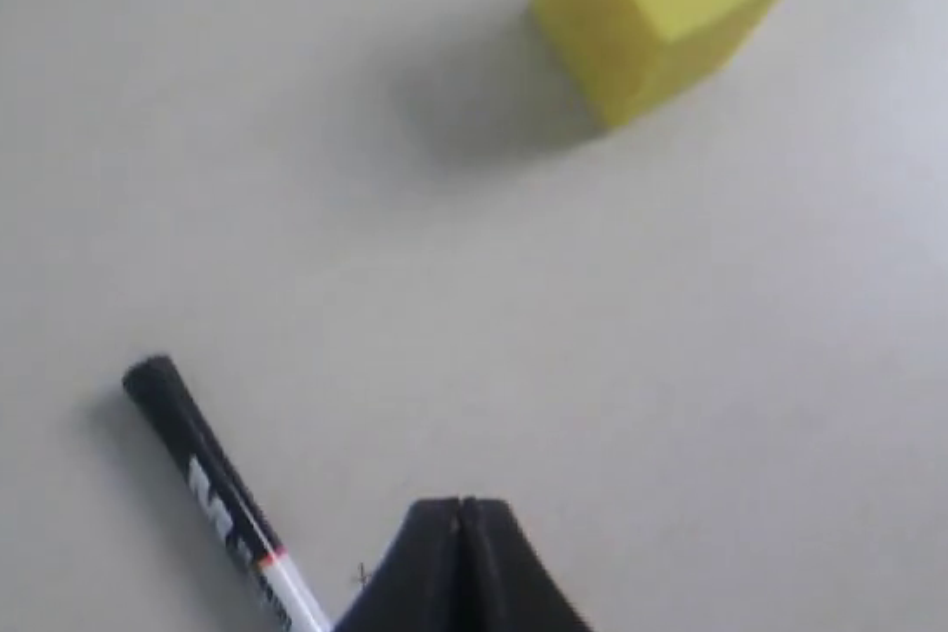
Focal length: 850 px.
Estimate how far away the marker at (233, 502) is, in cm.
26.6
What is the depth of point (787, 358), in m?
0.318
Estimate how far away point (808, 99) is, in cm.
34.2
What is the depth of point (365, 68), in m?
0.320
